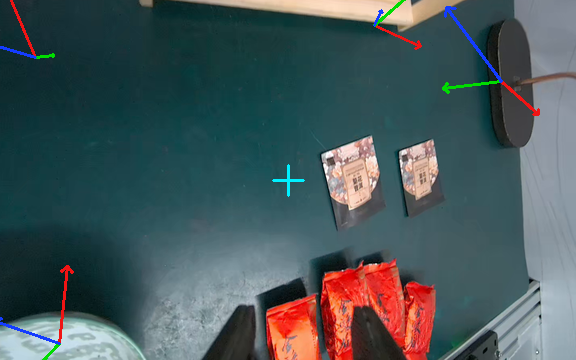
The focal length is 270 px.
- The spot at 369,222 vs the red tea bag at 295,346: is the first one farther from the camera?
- yes
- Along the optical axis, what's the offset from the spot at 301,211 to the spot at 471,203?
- By about 144 mm.
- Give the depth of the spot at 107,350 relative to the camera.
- Depth: 196 mm.
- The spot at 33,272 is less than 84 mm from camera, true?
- no
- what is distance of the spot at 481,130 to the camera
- Estimated at 435 mm.
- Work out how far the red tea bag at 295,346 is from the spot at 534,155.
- Around 596 mm, point to point.
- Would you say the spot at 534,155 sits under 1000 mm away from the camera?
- yes
